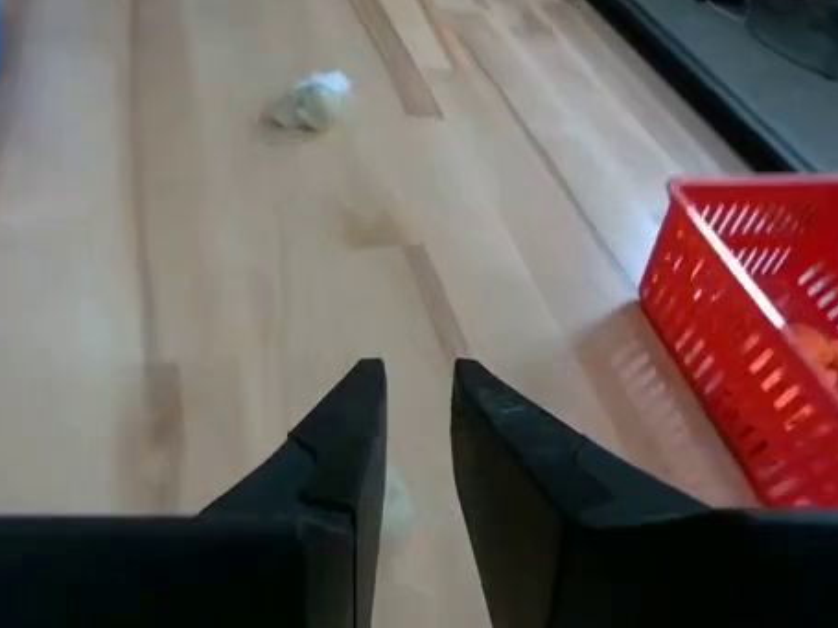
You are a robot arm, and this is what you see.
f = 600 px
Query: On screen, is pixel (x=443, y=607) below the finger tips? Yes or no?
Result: Yes
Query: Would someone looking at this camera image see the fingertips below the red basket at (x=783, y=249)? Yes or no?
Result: Yes
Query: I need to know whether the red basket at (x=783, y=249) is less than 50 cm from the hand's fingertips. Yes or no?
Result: Yes
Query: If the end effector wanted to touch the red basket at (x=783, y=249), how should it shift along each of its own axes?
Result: Right 18.3 cm, then down 2.4 cm, then forward 17.4 cm
